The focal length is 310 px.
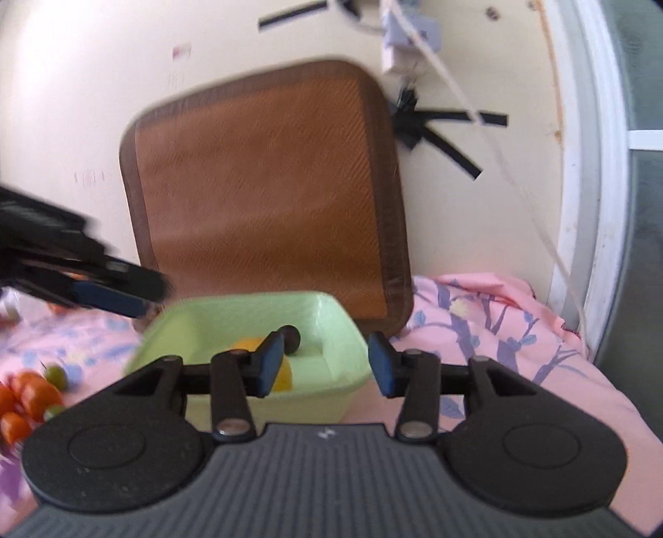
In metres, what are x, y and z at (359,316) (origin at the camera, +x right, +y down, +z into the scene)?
(0.039, 0.058, 0.365)

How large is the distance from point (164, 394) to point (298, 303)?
10.30 inches

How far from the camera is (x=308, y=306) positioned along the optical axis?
323mm

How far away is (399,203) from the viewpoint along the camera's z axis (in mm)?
361

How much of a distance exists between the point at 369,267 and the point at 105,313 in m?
0.421

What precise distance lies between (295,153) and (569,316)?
452mm

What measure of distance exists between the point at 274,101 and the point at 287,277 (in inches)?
8.85

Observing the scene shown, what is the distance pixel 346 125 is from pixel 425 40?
0.143 m

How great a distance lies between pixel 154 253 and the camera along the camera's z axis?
41.1cm

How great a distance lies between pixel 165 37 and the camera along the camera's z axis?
0.325 m

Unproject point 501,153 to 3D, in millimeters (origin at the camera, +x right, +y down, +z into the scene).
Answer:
(240, -157, 354)

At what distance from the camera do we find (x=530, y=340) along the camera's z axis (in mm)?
286

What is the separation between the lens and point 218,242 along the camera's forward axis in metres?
0.391

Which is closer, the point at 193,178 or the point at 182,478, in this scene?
the point at 182,478

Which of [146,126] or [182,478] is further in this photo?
[146,126]

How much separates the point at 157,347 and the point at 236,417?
216mm

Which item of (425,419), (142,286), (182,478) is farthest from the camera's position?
(142,286)

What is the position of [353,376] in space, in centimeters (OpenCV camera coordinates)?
(1.7, 6.9, 18.8)

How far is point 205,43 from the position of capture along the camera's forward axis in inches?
12.97

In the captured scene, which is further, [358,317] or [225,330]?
[358,317]

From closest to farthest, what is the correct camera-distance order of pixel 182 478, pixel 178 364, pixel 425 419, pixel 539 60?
1. pixel 182 478
2. pixel 425 419
3. pixel 178 364
4. pixel 539 60

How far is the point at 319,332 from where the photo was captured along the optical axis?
31.4 cm

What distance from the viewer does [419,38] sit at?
228mm
